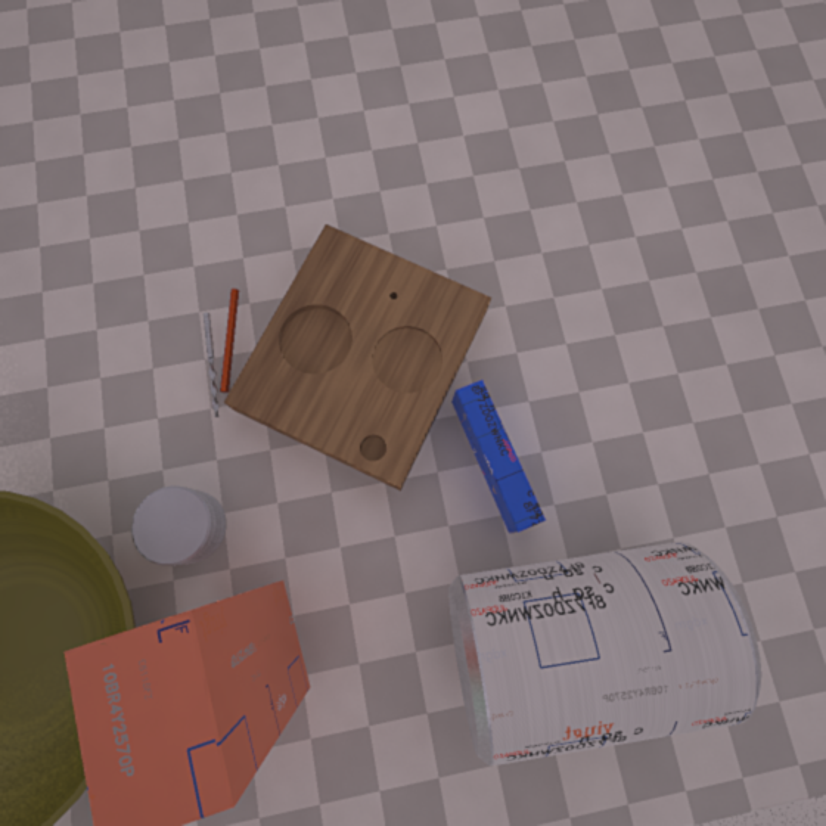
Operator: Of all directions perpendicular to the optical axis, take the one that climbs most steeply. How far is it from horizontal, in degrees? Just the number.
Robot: 13
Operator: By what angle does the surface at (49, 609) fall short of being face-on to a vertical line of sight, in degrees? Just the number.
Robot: 0
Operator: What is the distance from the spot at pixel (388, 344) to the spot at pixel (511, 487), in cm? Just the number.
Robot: 9.6
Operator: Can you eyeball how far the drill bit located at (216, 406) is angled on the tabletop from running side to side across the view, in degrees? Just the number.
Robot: 80
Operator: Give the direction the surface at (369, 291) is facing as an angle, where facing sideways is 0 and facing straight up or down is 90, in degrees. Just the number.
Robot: 90
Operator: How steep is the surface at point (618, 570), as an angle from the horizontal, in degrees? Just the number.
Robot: 58
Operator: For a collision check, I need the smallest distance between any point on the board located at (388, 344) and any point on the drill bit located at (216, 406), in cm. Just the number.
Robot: 0.8
